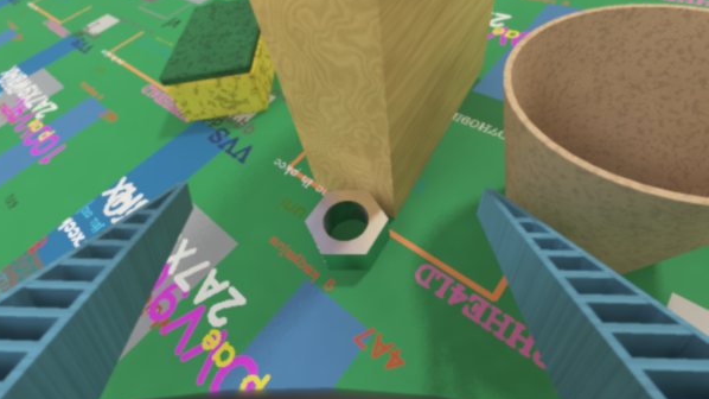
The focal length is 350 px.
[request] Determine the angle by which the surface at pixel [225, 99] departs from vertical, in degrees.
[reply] 0
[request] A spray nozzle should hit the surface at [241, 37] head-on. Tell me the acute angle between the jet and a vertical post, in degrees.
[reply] 0
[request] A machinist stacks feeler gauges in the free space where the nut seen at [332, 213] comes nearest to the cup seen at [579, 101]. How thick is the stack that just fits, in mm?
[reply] 48
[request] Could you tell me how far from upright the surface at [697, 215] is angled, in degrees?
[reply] 10
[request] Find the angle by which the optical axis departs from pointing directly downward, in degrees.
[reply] 35
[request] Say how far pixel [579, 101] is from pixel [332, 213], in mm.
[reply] 113
